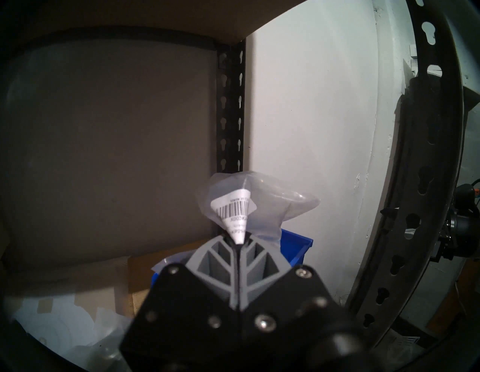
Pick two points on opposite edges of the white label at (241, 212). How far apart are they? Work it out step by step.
Physical size ≈ 2.5 cm
Edge pixels: (224, 224), (254, 204)
Apparent size = √((254 - 224)² + (224 - 204)²) = 36 px
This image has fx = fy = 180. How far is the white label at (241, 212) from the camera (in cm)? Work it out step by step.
Distance = focal length × physical size / apparent size = 180 × 2.5 / 36 = 12.5 cm
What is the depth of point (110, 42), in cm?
21.1
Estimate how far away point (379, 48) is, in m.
0.555
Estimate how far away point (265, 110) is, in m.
0.391
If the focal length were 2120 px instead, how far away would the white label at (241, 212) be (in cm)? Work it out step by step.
Distance = focal length × physical size / apparent size = 2120 × 2.5 / 36 = 147.2 cm
